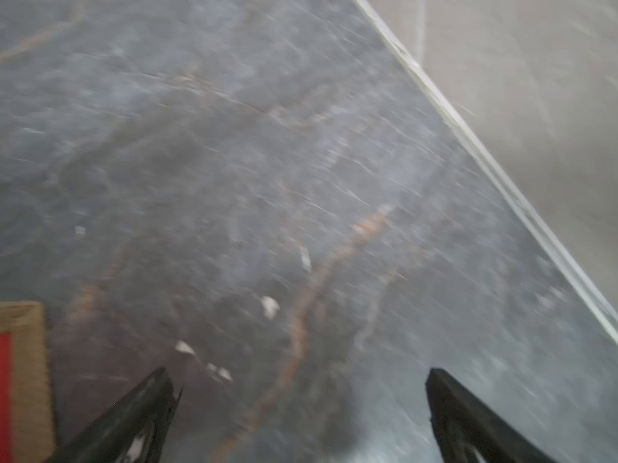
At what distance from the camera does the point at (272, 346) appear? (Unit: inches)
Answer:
5.5 inches
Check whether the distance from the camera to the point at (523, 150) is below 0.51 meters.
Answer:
yes
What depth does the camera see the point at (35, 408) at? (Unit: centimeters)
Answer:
11.5 centimeters
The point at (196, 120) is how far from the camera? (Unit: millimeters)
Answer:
176 millimeters
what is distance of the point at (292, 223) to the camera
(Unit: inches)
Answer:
6.4 inches
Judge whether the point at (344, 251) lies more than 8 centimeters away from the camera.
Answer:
yes
